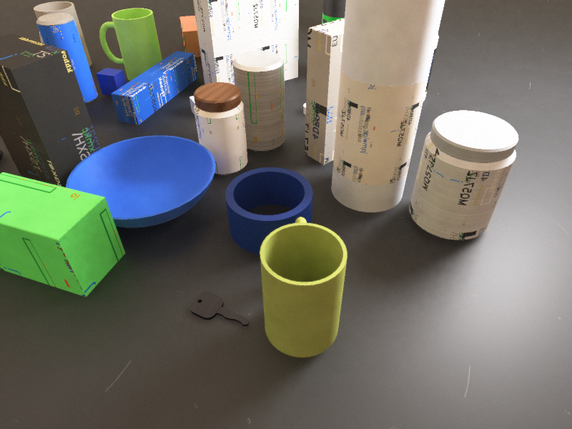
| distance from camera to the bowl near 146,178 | 54.5 centimetres |
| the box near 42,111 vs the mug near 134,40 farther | the mug |
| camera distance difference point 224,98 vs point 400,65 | 10.8 centimetres |
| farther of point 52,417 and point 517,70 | point 517,70 |
